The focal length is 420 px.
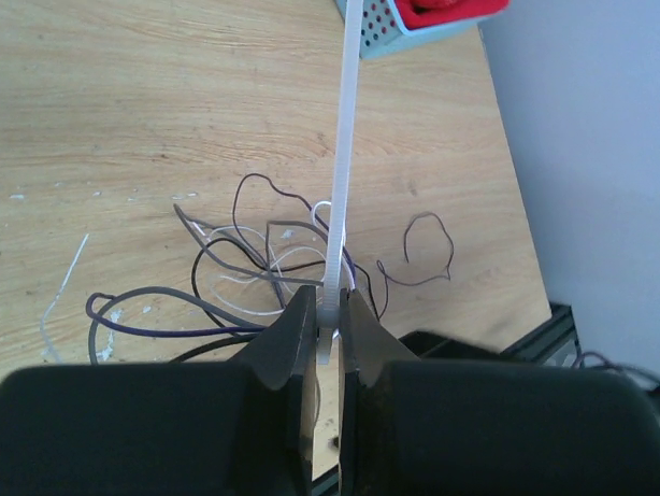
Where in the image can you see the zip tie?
(349, 153)

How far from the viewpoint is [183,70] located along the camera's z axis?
0.40 metres

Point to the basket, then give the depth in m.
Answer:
[373, 24], 0.524 m

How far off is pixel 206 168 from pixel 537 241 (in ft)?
2.30

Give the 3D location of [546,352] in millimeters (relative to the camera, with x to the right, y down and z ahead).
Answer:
(390, 188, 751)

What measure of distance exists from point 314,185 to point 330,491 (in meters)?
0.32

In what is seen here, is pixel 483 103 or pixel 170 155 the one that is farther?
pixel 483 103

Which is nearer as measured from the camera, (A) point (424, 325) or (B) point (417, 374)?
(B) point (417, 374)

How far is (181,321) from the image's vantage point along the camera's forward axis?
1.192 feet

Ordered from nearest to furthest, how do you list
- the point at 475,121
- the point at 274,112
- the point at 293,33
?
the point at 274,112 < the point at 293,33 < the point at 475,121

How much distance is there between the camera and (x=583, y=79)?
0.74 m

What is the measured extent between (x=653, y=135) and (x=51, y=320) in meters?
0.85

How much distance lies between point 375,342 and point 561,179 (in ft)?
2.74

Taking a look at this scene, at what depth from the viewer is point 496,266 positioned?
69.3 centimetres

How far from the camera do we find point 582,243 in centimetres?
78.9

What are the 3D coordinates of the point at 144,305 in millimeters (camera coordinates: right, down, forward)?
(-154, 47, 347)

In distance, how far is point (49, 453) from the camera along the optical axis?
30 mm

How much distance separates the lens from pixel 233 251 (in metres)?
0.41

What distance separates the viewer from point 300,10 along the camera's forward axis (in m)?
0.51
